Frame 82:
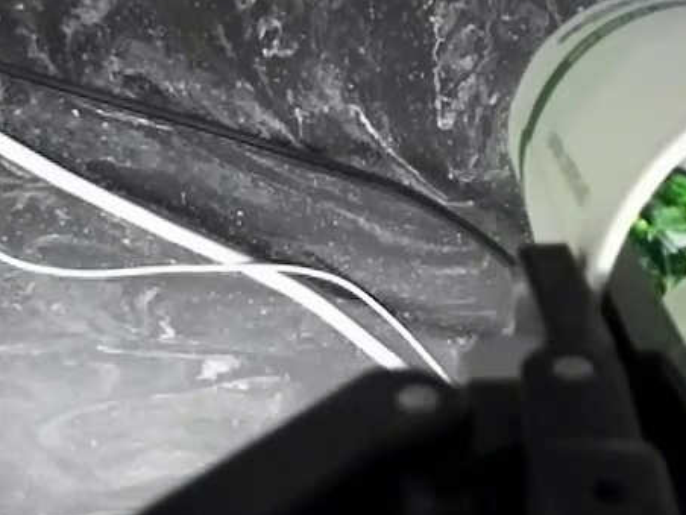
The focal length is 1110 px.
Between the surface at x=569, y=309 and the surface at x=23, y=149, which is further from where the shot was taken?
surface at x=23, y=149

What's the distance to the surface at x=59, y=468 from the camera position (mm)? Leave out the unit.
713

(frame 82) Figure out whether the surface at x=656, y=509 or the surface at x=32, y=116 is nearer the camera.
surface at x=656, y=509

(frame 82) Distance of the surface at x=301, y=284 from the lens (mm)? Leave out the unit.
585

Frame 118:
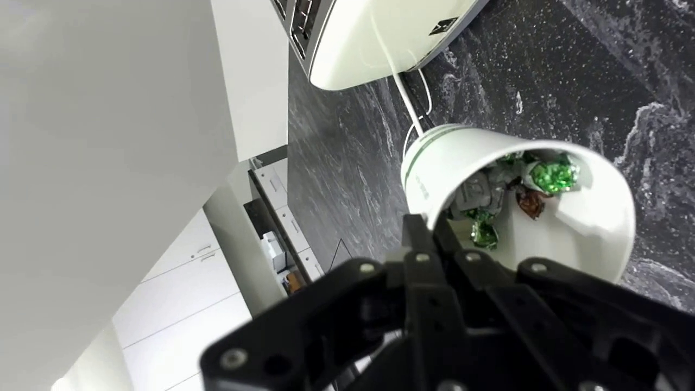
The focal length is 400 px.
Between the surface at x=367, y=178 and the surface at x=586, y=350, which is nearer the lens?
surface at x=586, y=350

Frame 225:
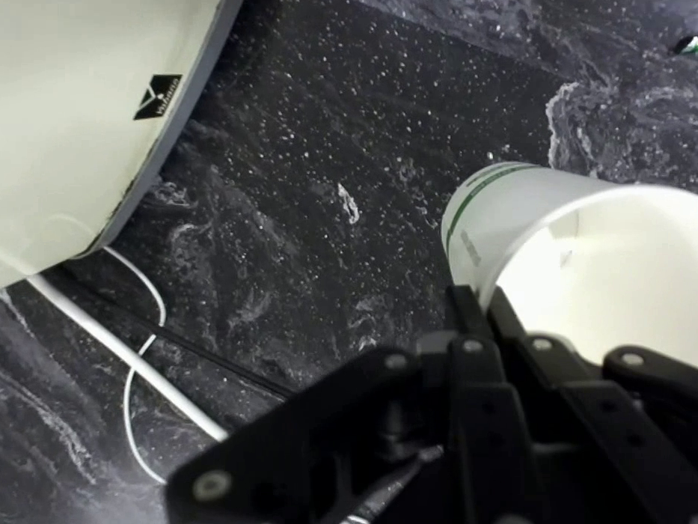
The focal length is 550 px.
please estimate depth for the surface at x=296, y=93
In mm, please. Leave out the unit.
291

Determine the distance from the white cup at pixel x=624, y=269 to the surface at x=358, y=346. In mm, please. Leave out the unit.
174

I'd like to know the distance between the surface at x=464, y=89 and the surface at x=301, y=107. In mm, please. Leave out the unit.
85

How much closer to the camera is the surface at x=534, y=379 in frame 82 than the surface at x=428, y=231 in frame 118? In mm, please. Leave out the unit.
24

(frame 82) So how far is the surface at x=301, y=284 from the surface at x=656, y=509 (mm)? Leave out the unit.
491

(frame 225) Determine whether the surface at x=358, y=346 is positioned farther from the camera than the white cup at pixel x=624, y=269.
Yes.

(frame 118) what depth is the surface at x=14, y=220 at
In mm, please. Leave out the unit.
581

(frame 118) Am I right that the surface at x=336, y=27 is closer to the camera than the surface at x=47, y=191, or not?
Yes.

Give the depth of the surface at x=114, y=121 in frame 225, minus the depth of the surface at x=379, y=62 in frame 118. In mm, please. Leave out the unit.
-188

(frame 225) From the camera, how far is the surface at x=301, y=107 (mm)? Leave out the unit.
293

